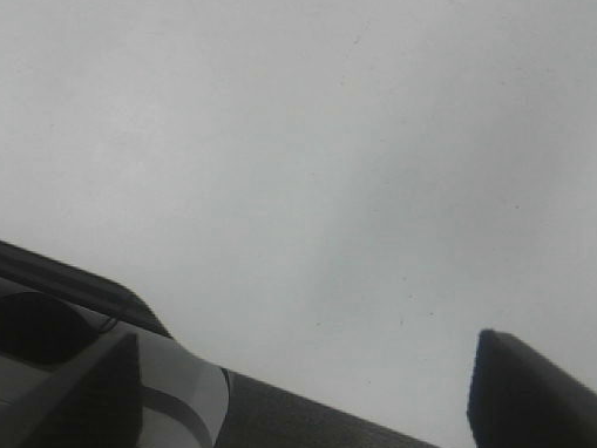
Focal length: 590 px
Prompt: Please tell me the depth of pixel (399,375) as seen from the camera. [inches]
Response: 12.5 in

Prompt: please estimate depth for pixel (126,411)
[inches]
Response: 4.3 in

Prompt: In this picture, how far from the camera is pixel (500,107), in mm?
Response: 305 mm

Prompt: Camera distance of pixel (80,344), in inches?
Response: 25.0 in

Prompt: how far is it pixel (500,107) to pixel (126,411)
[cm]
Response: 25.6 cm

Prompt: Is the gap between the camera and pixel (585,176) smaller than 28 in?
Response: yes

